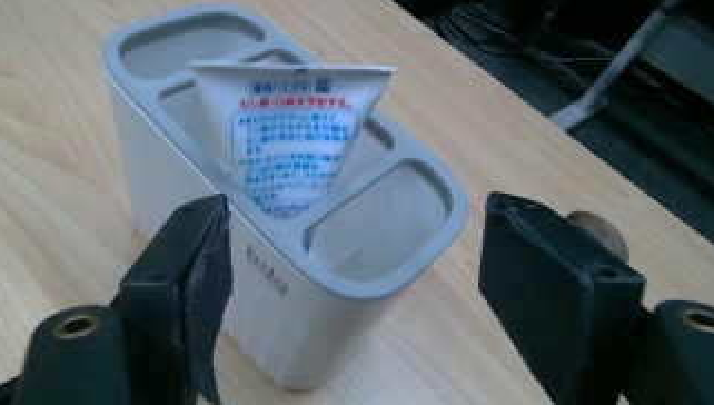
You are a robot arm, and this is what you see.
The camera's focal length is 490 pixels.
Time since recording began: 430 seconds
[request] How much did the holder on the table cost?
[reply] Can't tell from the photo.
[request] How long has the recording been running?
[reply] 430 seconds.
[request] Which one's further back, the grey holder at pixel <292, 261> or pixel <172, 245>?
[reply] grey holder at pixel <292, 261>
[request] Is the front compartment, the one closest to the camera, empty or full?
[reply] It looks empty.
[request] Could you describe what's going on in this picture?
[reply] A white holder with a grey rim and several compartments stands on a light wood-grain table, with a white tube printed in Japanese text sticking out of it. Two dark gripper fingers reach in from the left and right at the bottom of the view. Cables and a metal leg can be seen on the dark floor in the top right corner.
